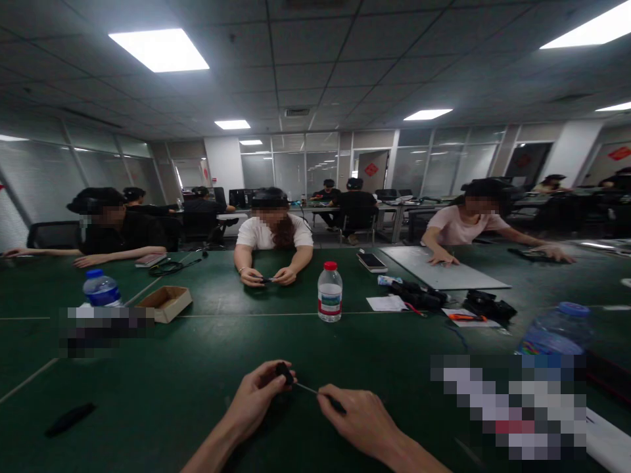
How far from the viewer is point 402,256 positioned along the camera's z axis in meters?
1.146

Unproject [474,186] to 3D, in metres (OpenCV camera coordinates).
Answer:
(0.943, -0.404, 1.442)

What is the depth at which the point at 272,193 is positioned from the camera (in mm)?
1002

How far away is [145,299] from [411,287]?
880 mm

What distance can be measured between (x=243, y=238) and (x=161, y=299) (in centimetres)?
56.9

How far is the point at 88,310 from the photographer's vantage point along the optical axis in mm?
509

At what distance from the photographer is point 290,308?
0.677 metres

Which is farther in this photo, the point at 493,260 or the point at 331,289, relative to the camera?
the point at 493,260

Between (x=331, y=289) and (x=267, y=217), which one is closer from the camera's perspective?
(x=331, y=289)

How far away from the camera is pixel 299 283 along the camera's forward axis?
0.809 metres

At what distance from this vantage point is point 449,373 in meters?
0.454

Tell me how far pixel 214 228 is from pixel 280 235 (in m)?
2.291

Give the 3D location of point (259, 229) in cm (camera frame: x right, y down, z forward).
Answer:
(-31.7, -5.4, 115.6)

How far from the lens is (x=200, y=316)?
60.4cm

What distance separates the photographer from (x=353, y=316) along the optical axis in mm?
638

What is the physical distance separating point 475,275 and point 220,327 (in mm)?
999

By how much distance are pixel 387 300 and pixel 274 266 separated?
0.495 meters

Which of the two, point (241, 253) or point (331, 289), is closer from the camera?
point (331, 289)

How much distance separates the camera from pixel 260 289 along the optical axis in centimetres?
77.7

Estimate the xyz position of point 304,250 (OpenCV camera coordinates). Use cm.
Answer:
(-6.3, 9.0, 105.8)

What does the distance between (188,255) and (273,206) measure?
601 millimetres
